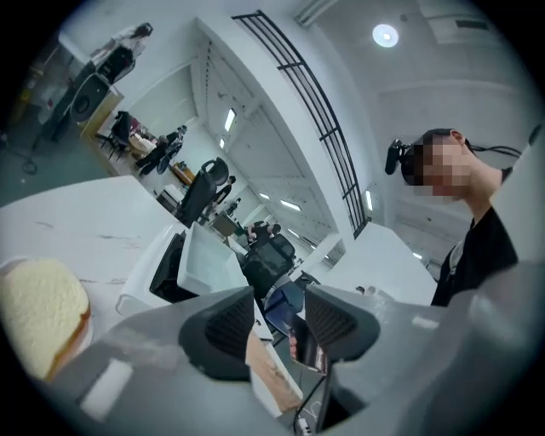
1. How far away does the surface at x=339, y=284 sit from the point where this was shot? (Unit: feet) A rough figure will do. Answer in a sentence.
Its depth is about 9ft.
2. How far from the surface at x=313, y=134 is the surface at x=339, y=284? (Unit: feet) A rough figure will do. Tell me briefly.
11ft
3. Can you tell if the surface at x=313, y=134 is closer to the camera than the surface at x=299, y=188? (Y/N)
Y
